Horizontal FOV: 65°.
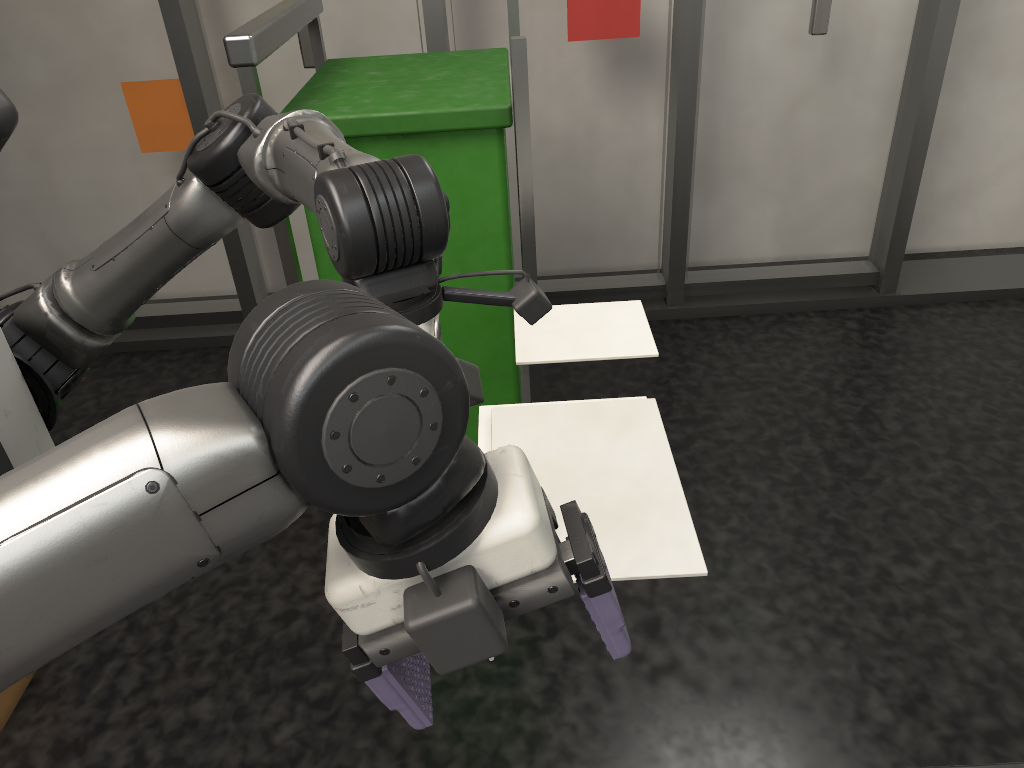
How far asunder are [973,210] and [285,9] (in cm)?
327.2

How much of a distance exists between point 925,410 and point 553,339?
1.938m

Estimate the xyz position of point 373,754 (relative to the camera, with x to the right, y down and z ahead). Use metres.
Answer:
(-0.312, 0.834, 1.805)

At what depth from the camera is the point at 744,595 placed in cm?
212.9

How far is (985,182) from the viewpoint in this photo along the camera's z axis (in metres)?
3.651

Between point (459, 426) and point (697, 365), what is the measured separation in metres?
2.909

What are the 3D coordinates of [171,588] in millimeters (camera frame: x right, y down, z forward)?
(-114, 68, 268)

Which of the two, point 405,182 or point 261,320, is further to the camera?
point 405,182

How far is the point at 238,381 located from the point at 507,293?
0.320 m

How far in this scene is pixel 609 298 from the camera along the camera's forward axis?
3.422 meters

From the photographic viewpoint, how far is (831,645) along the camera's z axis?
1.979 meters

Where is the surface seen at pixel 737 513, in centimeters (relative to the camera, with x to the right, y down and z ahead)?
(67.4, 38.7, 239.5)

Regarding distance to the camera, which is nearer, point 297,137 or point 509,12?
point 297,137

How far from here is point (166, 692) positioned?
6.486 feet

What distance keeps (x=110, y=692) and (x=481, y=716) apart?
932 mm

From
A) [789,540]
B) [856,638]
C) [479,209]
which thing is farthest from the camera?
[789,540]

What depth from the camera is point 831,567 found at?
7.196 ft

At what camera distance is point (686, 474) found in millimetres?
2559

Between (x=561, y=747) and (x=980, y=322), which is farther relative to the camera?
(x=980, y=322)

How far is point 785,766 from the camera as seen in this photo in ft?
5.659

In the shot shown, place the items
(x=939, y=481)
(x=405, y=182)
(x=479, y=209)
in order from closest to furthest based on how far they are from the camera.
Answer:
(x=405, y=182) < (x=479, y=209) < (x=939, y=481)

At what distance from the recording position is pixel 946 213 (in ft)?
12.231

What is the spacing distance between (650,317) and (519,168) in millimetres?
1832
